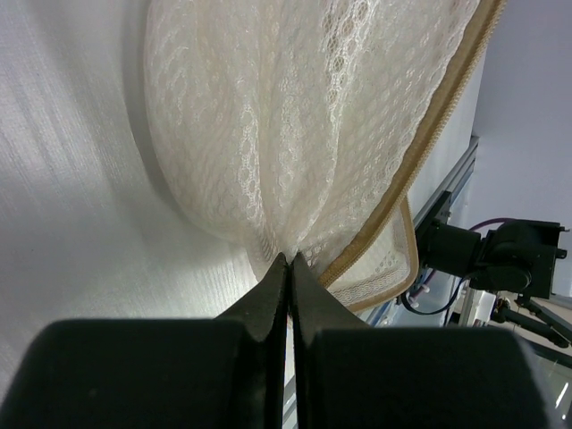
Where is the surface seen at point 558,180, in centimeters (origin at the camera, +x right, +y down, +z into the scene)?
(47.9, -6.3, 62.1)

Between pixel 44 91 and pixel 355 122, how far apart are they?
0.317 feet

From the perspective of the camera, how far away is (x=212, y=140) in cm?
12.6

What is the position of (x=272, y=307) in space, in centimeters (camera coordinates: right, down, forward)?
(-0.5, 2.3, 8.9)

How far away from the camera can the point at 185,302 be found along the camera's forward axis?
0.487 feet

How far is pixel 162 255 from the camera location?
0.132m

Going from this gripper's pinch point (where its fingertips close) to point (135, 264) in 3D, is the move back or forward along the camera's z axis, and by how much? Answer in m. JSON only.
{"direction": "back", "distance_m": 0.026}

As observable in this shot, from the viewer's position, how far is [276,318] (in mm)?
82

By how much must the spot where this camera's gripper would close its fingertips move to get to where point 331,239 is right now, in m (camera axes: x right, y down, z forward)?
(0.017, -0.010, -0.011)

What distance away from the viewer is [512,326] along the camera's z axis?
1.339 meters

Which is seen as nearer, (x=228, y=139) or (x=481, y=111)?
(x=228, y=139)

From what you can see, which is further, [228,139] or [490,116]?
[490,116]

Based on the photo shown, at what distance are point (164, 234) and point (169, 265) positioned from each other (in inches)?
0.54

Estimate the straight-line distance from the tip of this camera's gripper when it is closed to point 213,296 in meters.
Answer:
0.041

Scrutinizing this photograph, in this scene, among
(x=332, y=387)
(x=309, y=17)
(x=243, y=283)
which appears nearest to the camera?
(x=332, y=387)

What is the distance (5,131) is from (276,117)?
0.264 feet

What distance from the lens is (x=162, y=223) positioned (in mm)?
129

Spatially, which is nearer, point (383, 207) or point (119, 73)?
point (119, 73)

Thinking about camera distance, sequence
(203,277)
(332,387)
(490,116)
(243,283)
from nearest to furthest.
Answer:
1. (332,387)
2. (203,277)
3. (243,283)
4. (490,116)

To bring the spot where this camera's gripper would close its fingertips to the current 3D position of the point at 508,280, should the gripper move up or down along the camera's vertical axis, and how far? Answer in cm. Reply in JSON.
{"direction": "down", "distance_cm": 5.3}

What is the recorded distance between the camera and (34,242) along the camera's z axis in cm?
9.5

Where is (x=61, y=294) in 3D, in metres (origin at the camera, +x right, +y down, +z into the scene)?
(-0.070, 0.024, 0.105)

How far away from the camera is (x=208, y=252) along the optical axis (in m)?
0.152

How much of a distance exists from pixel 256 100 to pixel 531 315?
152.1 cm

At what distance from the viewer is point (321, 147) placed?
131mm

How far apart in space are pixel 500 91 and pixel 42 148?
0.690 meters

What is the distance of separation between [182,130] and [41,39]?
0.145ft
